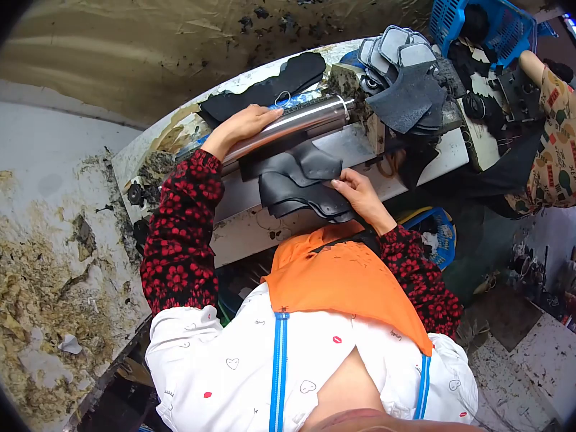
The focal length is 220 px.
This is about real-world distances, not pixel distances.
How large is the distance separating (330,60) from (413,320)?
680 mm

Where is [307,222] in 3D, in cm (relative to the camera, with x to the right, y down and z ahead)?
(5.6, 1.7, 62.5)

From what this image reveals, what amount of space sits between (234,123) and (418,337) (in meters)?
0.41

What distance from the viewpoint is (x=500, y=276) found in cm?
136.7

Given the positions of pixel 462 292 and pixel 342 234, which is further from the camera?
pixel 462 292

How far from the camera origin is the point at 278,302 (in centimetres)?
22.6

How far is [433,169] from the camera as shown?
58.8cm

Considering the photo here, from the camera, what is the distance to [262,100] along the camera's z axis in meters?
0.53

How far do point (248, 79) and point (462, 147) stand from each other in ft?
2.43

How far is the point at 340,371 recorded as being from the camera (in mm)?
176

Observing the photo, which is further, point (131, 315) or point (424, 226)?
point (424, 226)

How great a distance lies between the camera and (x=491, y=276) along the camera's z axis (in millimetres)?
1332

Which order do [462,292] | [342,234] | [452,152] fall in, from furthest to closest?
[462,292] > [452,152] > [342,234]

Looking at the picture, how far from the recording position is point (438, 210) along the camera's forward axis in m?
1.02

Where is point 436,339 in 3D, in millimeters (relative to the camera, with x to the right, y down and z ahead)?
(208, 174, 221)

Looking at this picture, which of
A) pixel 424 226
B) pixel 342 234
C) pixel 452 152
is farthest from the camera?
pixel 424 226

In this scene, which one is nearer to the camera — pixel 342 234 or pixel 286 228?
pixel 342 234

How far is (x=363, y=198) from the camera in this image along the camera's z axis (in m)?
0.40

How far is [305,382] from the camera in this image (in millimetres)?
155

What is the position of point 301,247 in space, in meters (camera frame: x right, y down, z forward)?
(0.028, 0.066, 0.455)

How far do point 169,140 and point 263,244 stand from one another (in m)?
0.43

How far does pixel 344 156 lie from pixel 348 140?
3.5 cm

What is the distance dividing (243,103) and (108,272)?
2.168 ft
